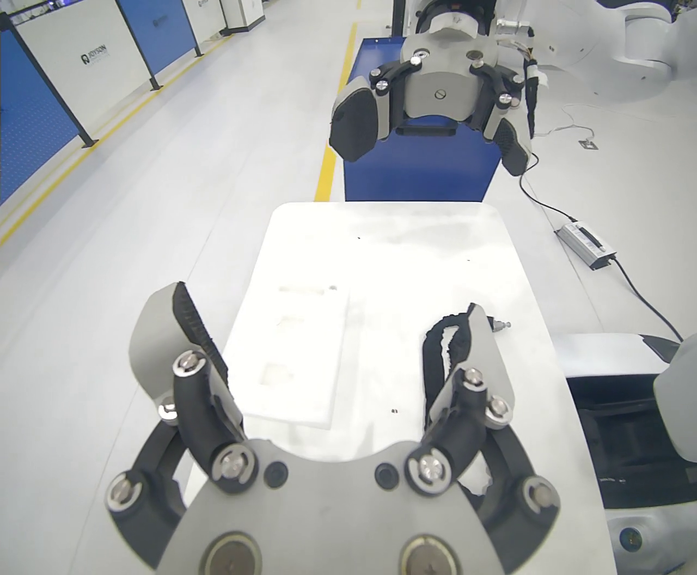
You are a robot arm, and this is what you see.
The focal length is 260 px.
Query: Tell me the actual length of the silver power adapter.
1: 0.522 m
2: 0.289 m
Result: 2
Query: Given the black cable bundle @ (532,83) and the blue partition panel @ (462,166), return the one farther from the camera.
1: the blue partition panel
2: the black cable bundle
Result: 1
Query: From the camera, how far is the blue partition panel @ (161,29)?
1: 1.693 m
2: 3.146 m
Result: 2
